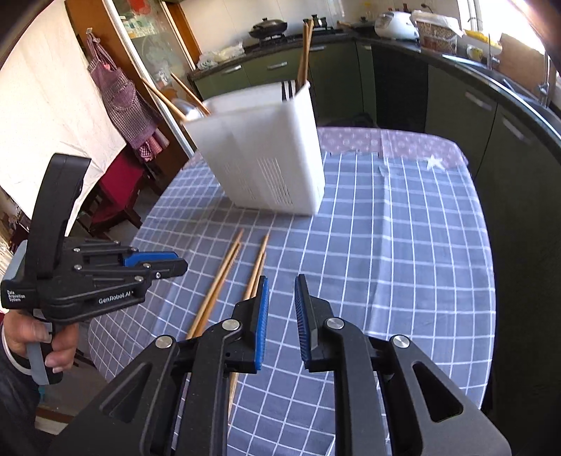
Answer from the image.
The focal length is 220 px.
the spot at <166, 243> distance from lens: 13 in
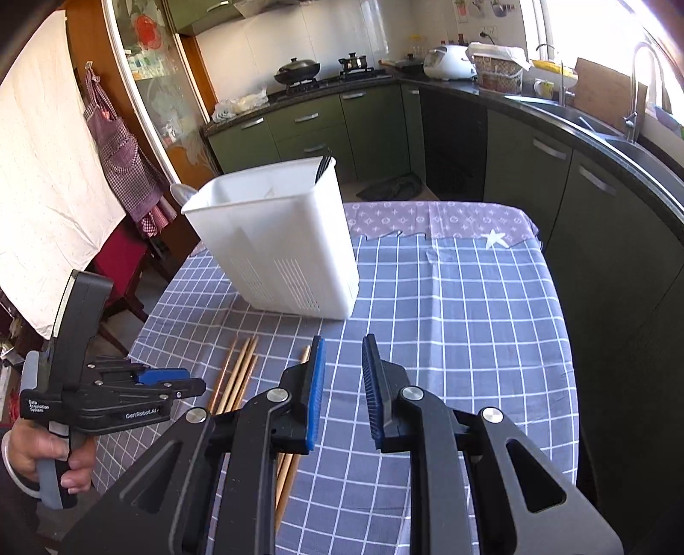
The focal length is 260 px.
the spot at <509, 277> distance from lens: 11 in
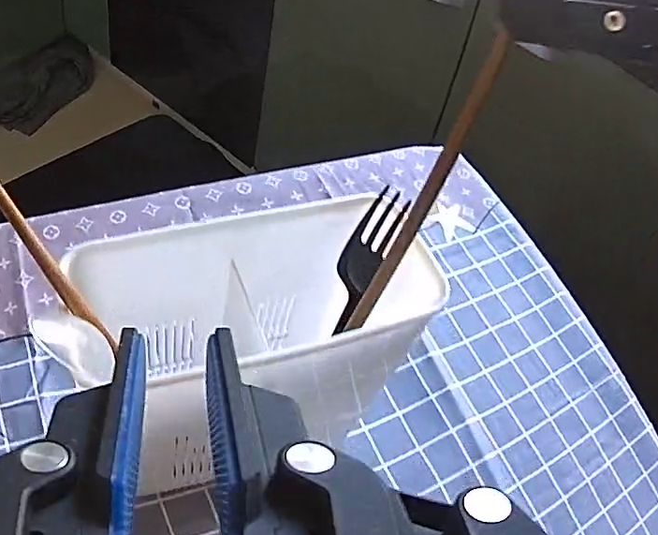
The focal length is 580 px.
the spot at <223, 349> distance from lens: 4 in
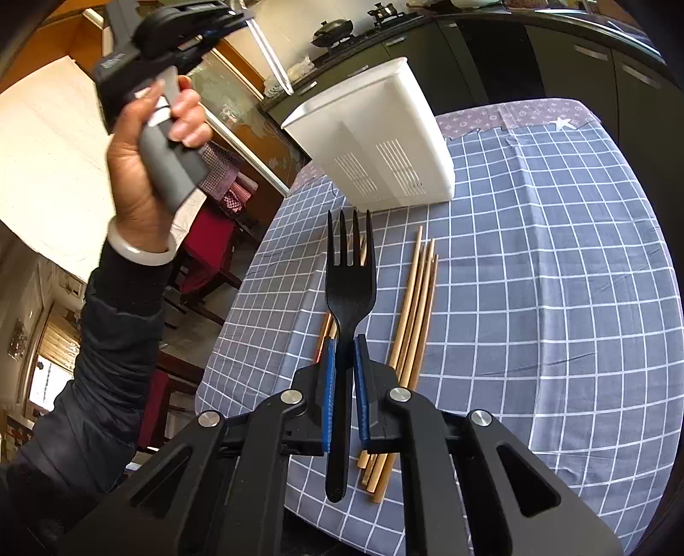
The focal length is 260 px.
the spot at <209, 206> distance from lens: 53 in
